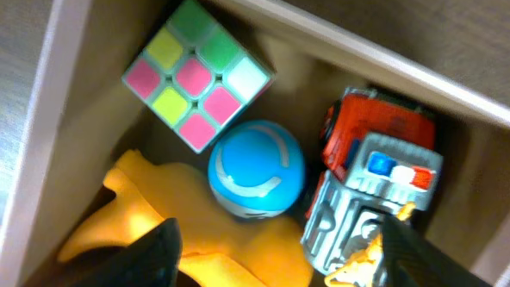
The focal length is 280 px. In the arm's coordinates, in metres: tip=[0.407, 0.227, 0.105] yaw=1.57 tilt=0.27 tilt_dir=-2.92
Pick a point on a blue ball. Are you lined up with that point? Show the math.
Blue ball: pixel (257, 160)
Going straight down, the gripper lands at: (280, 178)
Error right in the picture ≈ -0.012 m
Error up in the picture ≈ 0.010 m
Picture right, in the arm's axes = (cos(yaw), sin(yaw)) = (cos(1.57), sin(1.57)) = (0.001, 1.000)
Picture up, in the arm's axes = (-sin(yaw), cos(yaw)) = (-1.000, 0.001)
Move = error right × picture right + error up × picture up = -0.012 × (0.001, 1.000) + 0.010 × (-1.000, 0.001) = (-0.010, -0.012) m
Goal = tip + move = (0.407, 0.227) + (-0.010, -0.012) = (0.397, 0.215) m
Distance to move = √((-0.010)² + (-0.012)²) = 0.016 m
Lined up (within 0.02 m)? 0.016 < 0.02, so yes
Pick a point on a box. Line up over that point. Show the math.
Box: pixel (487, 226)
Going straight down, the gripper lands at: (280, 178)
Error right in the picture ≈ 0.086 m
Error up in the picture ≈ -0.007 m
Picture right, in the arm's axes = (cos(yaw), sin(yaw)) = (cos(1.57), sin(1.57)) = (0.001, 1.000)
Picture up, in the arm's axes = (-sin(yaw), cos(yaw)) = (-1.000, 0.001)
Move = error right × picture right + error up × picture up = 0.086 × (0.001, 1.000) + (-0.007) × (-1.000, 0.001) = (0.007, 0.086) m
Goal = tip + move = (0.407, 0.227) + (0.007, 0.086) = (0.414, 0.313) m
Distance to move = √(0.007² + 0.086²) = 0.086 m
Lined up to begin with (within 0.02 m)? 0.086 ≥ 0.02, so no
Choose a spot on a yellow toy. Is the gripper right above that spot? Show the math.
Yellow toy: pixel (238, 253)
Going straight down, the gripper lands at: (280, 178)
Error right in the picture ≈ -0.023 m
Error up in the picture ≈ -0.044 m
Picture right, in the arm's axes = (cos(yaw), sin(yaw)) = (cos(1.57), sin(1.57)) = (0.001, 1.000)
Picture up, in the arm's axes = (-sin(yaw), cos(yaw)) = (-1.000, 0.001)
Move = error right × picture right + error up × picture up = -0.023 × (0.001, 1.000) + (-0.044) × (-1.000, 0.001) = (0.044, -0.023) m
Goal = tip + move = (0.407, 0.227) + (0.044, -0.023) = (0.451, 0.204) m
Distance to move = √(0.044² + (-0.023)²) = 0.050 m
Lined up (within 0.02 m)? 0.050 ≥ 0.02, so no
